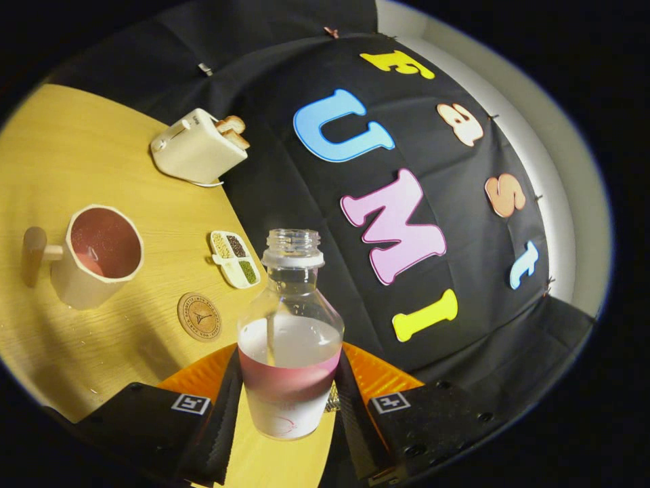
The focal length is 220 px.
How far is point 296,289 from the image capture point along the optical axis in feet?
0.347

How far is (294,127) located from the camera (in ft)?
2.227

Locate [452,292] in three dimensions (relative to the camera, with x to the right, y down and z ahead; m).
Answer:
(0.488, 0.199, 0.720)

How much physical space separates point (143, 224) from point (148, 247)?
0.054 m

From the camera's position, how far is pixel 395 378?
88mm

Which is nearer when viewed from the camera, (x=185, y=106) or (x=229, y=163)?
(x=229, y=163)

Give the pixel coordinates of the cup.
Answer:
[100,255]

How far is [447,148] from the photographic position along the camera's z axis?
2.223 feet

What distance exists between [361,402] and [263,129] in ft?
2.806

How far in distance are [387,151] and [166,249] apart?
715mm

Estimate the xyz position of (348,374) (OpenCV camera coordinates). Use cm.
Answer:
(1.5, 7.8, 9.8)

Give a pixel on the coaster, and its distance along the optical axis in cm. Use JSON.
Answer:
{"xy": [200, 317], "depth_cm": 28.1}

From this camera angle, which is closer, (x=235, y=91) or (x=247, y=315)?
(x=247, y=315)

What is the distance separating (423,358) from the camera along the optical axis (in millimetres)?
743

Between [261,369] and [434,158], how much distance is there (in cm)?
84.8

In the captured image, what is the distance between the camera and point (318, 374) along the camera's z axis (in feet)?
0.321

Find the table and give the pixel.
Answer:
[57,156]

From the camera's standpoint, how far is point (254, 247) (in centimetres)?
70.4

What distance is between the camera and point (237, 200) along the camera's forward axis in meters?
0.698

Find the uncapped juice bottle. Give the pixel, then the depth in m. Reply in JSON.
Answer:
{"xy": [290, 339], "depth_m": 0.096}
